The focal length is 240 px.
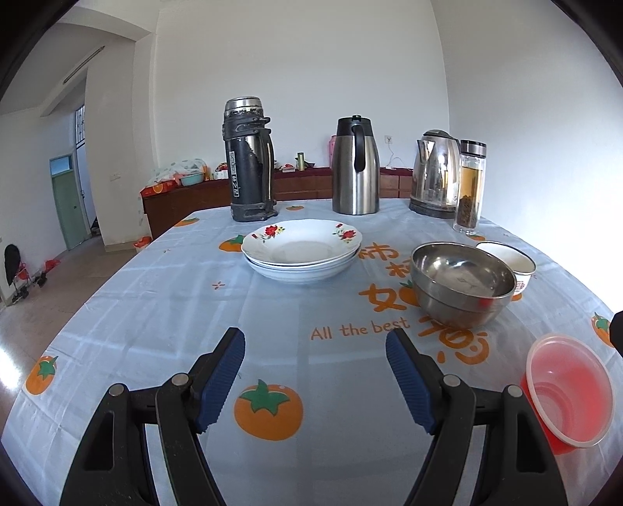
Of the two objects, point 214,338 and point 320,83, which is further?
point 320,83

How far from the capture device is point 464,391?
0.063 metres

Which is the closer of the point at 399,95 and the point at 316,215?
the point at 316,215

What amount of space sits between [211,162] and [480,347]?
2908 mm

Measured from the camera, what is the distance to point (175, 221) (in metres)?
2.298

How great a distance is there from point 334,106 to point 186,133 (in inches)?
68.50

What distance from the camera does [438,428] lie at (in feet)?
0.181

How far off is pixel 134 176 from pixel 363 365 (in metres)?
3.531

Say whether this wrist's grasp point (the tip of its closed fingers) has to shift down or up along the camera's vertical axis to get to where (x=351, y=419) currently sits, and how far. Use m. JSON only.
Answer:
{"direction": "down", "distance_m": 0.076}

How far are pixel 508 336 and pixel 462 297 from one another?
0.097 meters

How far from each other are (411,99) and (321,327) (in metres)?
2.866

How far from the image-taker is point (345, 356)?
0.206 m

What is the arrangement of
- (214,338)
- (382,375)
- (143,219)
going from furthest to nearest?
(143,219), (214,338), (382,375)

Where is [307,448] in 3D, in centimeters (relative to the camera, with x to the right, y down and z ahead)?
(-0.5, 12.4, 13.0)

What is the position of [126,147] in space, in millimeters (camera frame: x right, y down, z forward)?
(-2534, -1630, 2167)

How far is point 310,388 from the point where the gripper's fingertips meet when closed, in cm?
7.8

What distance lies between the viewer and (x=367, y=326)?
0.787 ft

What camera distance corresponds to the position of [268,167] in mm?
544

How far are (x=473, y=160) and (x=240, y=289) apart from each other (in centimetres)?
53.1

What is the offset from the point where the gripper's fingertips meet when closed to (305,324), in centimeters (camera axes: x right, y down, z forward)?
(-0.9, 2.5, 11.8)

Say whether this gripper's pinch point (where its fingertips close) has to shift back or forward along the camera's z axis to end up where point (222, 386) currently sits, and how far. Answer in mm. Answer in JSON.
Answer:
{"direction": "back", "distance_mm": 48}

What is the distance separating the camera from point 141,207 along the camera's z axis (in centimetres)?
219.4

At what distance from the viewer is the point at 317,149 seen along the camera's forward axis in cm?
235.5

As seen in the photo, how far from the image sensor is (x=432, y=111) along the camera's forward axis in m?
2.081

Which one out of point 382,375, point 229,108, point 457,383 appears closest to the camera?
point 457,383

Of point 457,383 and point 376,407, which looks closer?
point 457,383

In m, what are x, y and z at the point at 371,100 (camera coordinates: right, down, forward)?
(0.624, -1.820, 2.077)
